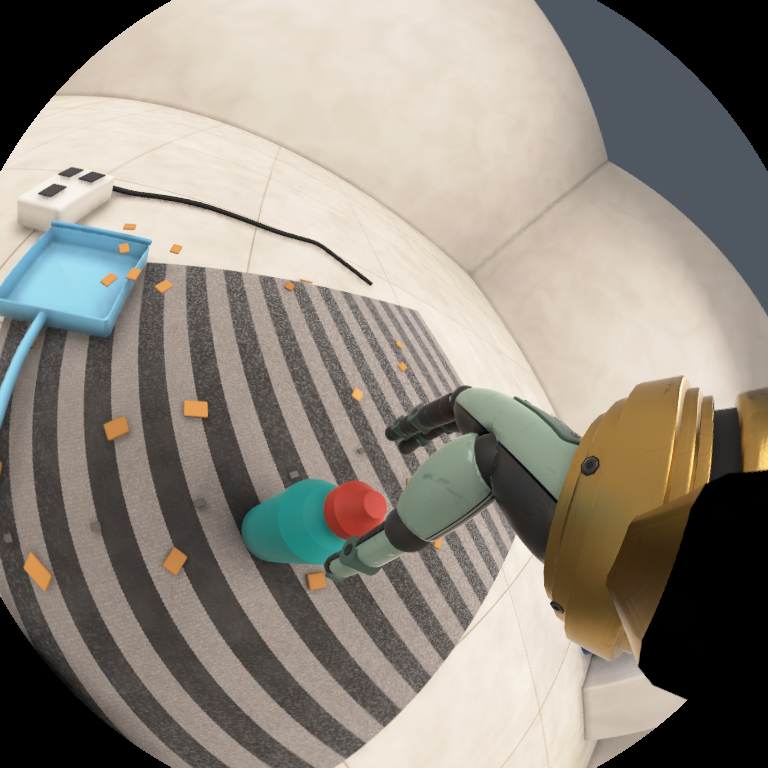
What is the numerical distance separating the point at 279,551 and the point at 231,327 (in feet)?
1.044

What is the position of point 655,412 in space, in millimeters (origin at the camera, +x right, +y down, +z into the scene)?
(45, 5, 27)

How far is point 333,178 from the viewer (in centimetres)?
152.9

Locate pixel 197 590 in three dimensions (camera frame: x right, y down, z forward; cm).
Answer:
(-17.5, 19.3, 14.9)

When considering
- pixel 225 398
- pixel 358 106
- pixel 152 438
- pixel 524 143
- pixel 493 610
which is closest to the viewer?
pixel 152 438

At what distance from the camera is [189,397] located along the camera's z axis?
0.825ft

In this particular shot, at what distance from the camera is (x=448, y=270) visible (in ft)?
6.771

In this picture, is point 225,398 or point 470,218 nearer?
point 225,398

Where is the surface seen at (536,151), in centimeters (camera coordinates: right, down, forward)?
(155.3, -236.7, 161.9)

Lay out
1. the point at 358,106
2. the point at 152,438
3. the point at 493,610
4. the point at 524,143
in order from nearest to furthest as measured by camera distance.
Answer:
the point at 152,438
the point at 493,610
the point at 358,106
the point at 524,143

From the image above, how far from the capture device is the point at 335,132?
133.4 centimetres

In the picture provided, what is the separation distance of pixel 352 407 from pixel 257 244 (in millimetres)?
444

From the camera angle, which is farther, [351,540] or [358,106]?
[358,106]

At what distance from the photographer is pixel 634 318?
1613 mm

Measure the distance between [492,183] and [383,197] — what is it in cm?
115.4

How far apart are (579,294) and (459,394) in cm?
288.3

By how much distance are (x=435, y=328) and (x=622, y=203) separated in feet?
10.221

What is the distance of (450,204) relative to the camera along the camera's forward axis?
7.059 ft

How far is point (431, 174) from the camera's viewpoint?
1.832 m

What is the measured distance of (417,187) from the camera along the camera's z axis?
193.4 cm

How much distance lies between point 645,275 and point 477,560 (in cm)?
293.2

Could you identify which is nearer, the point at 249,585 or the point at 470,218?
the point at 249,585

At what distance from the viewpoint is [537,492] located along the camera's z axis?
0.050 m
